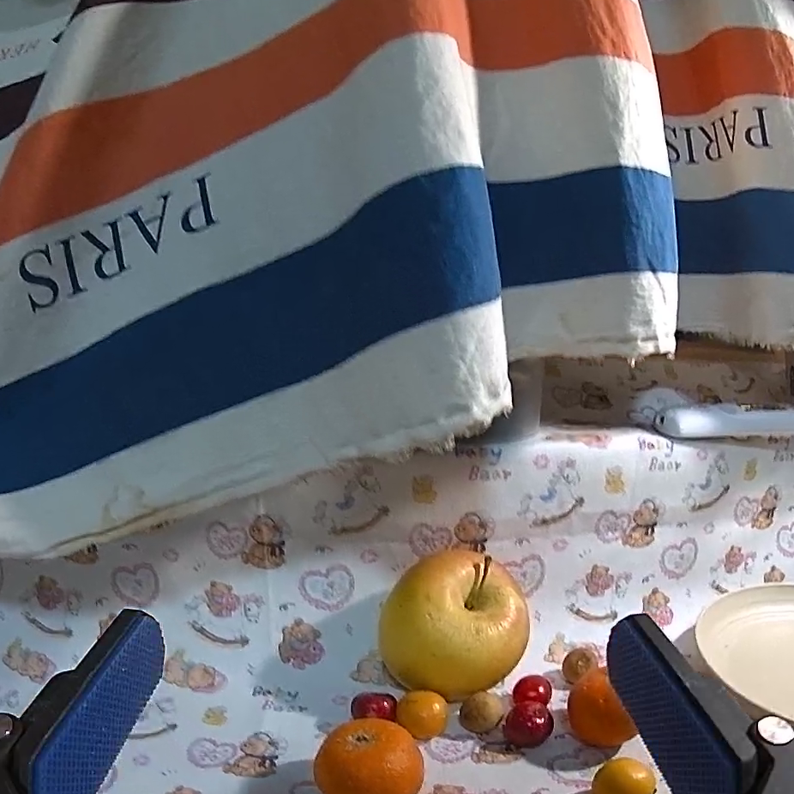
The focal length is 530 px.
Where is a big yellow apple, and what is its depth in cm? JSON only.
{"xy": [453, 622], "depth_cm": 27.1}
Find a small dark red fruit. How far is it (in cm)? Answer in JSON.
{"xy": [529, 723], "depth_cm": 24.6}
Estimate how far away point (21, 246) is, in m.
0.22
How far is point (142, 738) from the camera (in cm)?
25.4
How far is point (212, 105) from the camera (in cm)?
23.5
